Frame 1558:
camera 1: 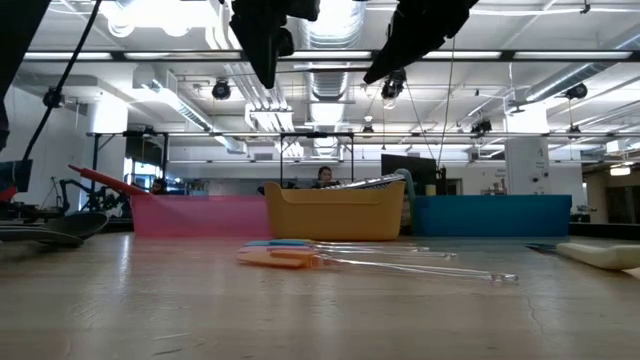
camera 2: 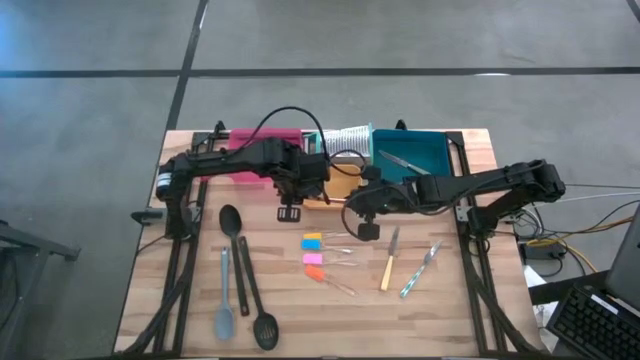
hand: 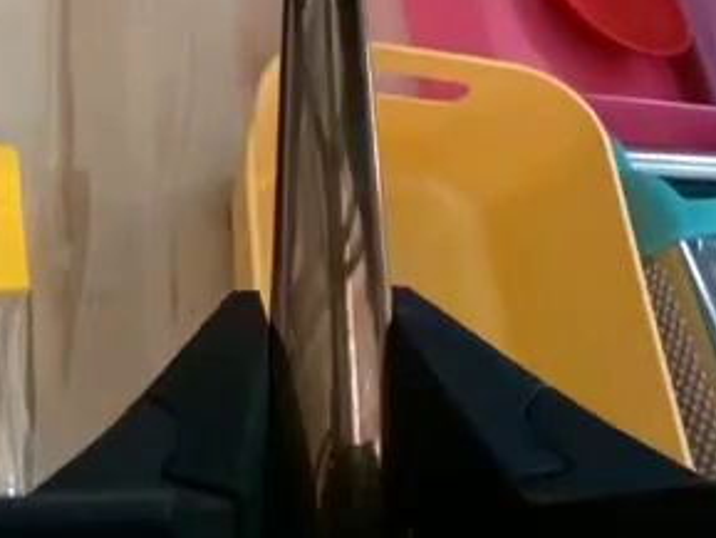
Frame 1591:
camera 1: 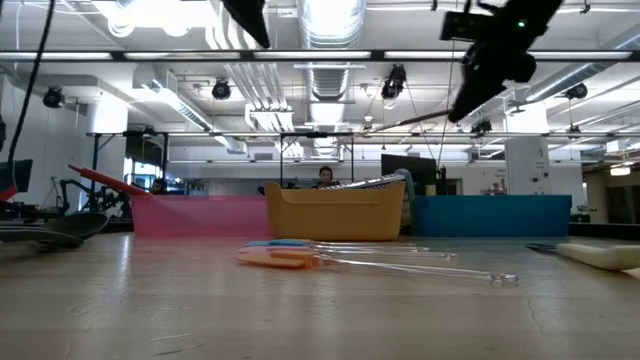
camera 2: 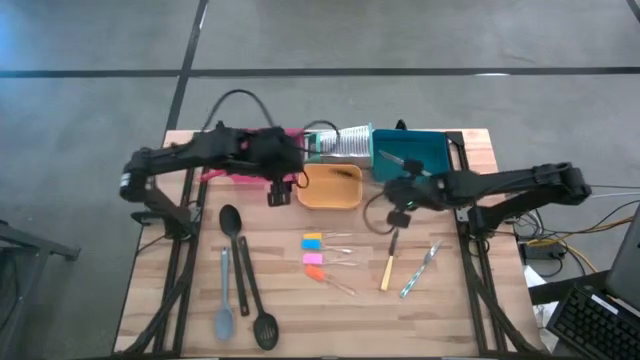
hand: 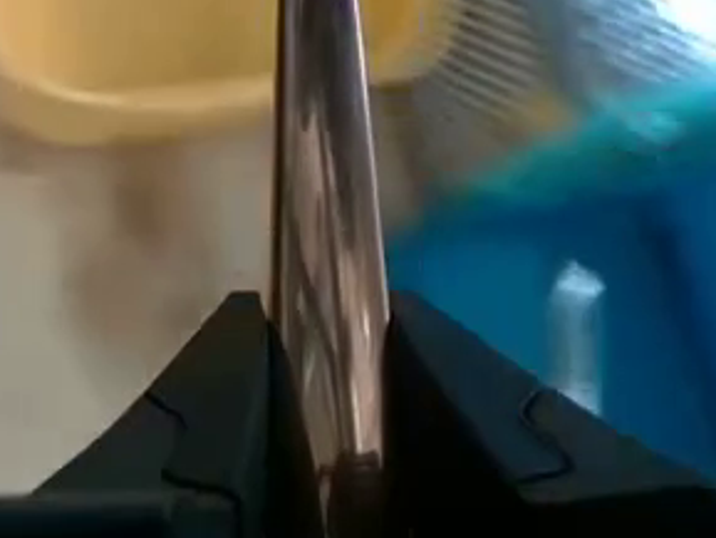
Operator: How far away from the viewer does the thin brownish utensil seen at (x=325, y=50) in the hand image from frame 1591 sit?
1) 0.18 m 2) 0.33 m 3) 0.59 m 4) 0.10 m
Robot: 4
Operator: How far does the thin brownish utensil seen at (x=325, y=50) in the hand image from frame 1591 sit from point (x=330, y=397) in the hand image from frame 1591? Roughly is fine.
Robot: 0.04 m
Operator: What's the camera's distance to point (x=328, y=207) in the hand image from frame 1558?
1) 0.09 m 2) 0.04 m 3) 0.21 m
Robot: 1
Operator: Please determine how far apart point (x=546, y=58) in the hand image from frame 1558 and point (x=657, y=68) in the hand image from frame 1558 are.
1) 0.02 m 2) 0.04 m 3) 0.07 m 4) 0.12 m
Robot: 3
